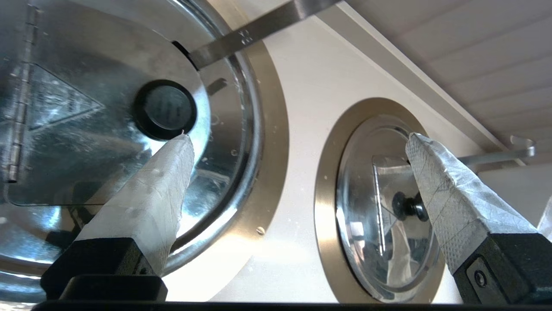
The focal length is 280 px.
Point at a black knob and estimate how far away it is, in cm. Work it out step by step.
Position in the image: (164, 109)
Endpoints: (133, 120), (193, 98)
Apparent span = √((193 - 133)² + (120 - 98)²) = 64 px
Physical span ≈ 4.8 cm
Distance from the camera = focal length × physical span / apparent span = 280 × 4.8 / 64 = 21.0 cm
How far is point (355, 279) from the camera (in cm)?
32.6
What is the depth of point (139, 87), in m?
0.21
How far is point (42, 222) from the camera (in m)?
0.17
